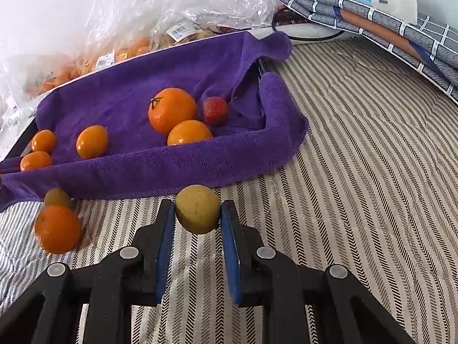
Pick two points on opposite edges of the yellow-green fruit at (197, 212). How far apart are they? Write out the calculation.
Actual size ~ 2.5 cm
Opposite edges: (197, 184), (197, 234)
Apparent size = 234 - 184 = 50 px
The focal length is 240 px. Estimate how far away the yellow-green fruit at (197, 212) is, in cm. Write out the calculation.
Distance = focal length * actual size / apparent size = 240 * 2.5 / 50 = 12.0 cm
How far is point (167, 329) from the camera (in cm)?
10.4
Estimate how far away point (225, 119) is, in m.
0.196
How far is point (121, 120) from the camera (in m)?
0.268
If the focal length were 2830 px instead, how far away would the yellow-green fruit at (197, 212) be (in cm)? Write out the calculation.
Distance = focal length * actual size / apparent size = 2830 * 2.5 / 50 = 141.5 cm
